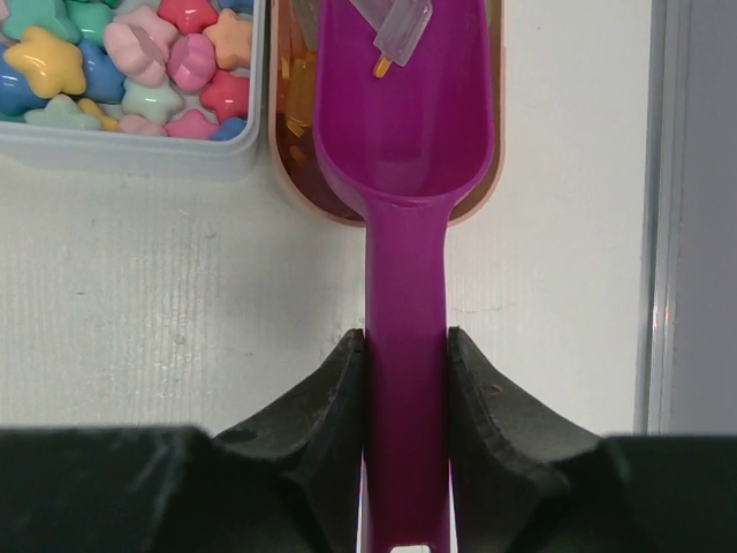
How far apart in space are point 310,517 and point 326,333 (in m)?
0.183

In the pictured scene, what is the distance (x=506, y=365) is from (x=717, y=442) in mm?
244

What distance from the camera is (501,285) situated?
265 millimetres

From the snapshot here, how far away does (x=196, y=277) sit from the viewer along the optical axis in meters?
0.231

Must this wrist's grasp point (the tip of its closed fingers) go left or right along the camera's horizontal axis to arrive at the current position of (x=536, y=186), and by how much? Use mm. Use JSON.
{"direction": "right", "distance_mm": 81}

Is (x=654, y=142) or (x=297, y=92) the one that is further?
(x=654, y=142)

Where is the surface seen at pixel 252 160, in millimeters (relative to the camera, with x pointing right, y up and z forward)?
(-50, 50, 221)

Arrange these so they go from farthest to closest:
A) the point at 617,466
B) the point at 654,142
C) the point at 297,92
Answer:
the point at 654,142 → the point at 297,92 → the point at 617,466

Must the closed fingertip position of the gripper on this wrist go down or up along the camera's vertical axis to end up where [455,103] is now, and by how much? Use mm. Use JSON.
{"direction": "up", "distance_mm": 75}

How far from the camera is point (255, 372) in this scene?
0.237m

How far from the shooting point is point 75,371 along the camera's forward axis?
0.220 m

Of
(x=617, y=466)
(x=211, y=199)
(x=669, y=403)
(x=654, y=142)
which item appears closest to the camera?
(x=617, y=466)

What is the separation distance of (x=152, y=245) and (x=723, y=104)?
0.350m

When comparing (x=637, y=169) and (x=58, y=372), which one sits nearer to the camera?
(x=58, y=372)

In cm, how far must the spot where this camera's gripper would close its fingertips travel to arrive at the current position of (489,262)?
12.9

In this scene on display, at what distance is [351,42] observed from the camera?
0.162 metres

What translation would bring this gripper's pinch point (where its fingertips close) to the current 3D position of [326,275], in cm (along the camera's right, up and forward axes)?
(-3.2, 1.9, 9.5)

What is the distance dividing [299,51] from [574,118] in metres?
0.160

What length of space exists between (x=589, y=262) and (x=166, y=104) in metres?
0.229

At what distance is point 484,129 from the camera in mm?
150

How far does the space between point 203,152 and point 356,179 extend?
0.202 ft

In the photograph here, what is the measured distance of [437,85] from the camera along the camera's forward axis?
162mm

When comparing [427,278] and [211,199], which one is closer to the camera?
[427,278]

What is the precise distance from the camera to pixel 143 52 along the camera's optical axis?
0.194 m

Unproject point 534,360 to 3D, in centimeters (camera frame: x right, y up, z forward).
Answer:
(9.3, -4.7, 27.1)

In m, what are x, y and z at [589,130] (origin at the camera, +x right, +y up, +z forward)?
(0.127, 0.084, 0.276)

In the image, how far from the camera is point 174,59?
21.0 centimetres
